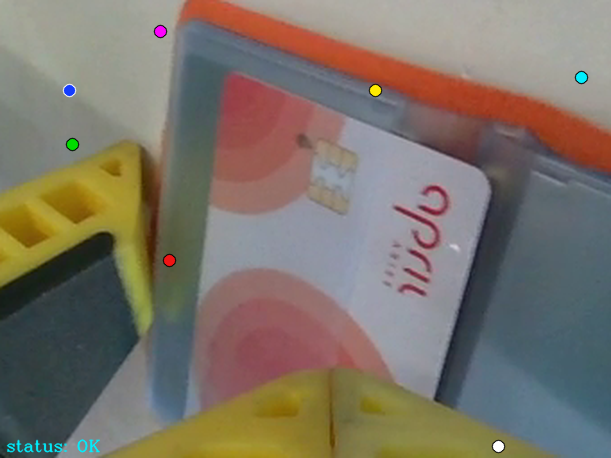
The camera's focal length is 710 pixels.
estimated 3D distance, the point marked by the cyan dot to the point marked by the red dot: 3.9 inches
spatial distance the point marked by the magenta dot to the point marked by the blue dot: 1.6 inches
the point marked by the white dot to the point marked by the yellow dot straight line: 2.4 inches
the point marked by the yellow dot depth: 4.5 inches
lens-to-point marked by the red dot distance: 6.3 inches
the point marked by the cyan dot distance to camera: 3.9 inches
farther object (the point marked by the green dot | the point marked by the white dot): the point marked by the green dot
